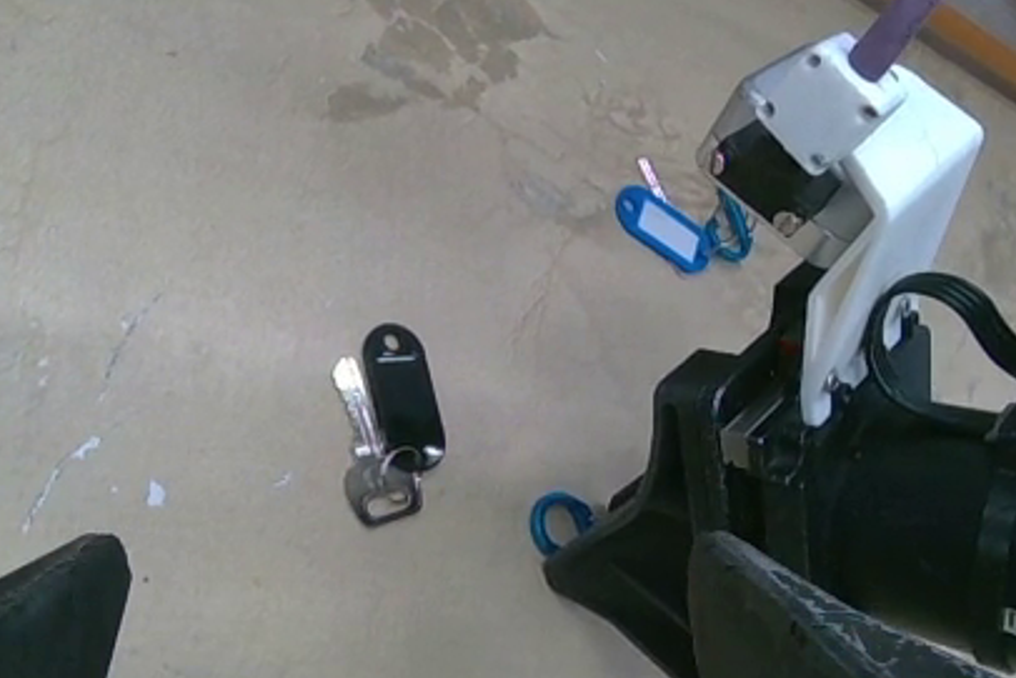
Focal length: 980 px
Question: Looking at this picture, how long is the black key tag (cm)?
Answer: Best guess, 4.9 cm.

Question: I'd like the distance from the camera to the black key tag. [cm]
Answer: I'd estimate 31.1 cm.

